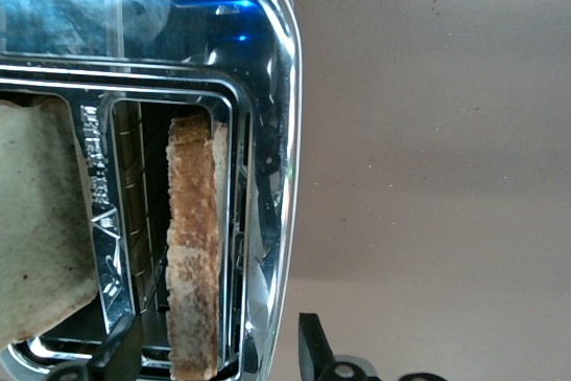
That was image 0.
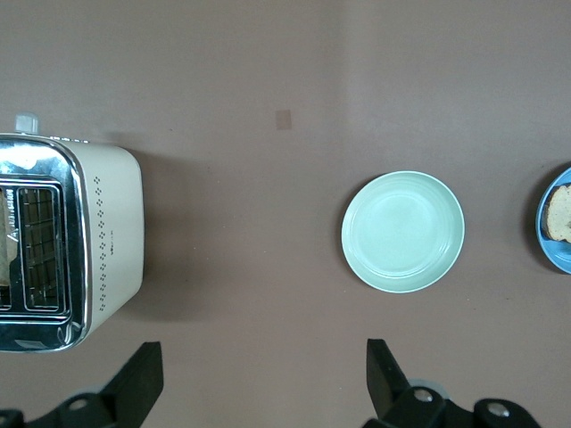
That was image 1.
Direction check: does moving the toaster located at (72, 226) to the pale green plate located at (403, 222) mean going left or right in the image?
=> right
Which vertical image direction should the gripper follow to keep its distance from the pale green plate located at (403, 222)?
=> down
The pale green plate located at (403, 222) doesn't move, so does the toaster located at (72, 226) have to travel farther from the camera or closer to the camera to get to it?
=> farther
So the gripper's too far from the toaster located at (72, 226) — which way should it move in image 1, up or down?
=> up
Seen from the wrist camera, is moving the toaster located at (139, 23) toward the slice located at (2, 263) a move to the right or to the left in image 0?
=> left
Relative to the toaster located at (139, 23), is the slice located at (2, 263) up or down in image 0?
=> down
